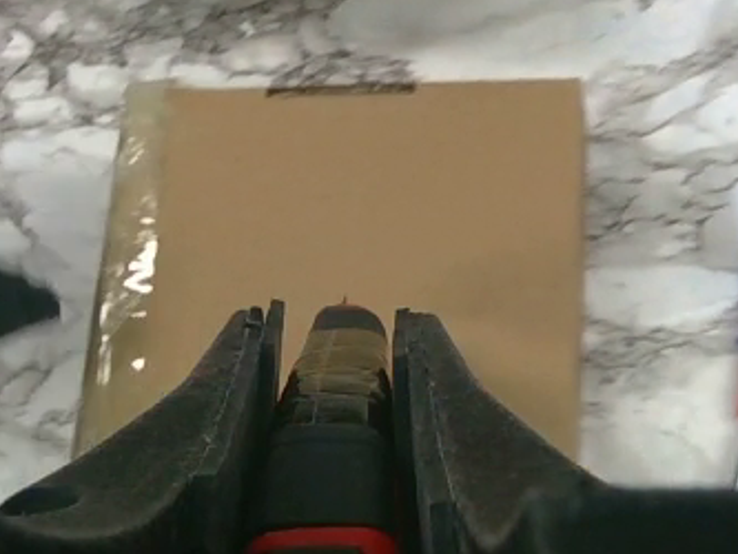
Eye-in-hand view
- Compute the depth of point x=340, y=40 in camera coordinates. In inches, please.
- That's 15.8 inches.
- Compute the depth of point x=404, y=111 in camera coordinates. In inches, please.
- That's 12.6 inches.
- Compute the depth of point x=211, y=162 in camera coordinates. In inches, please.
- That's 13.3 inches.
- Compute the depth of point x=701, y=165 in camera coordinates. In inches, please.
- That's 13.6 inches.
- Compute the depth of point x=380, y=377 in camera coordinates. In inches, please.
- That's 5.1 inches.
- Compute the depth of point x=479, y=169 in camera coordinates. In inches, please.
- That's 12.1 inches.
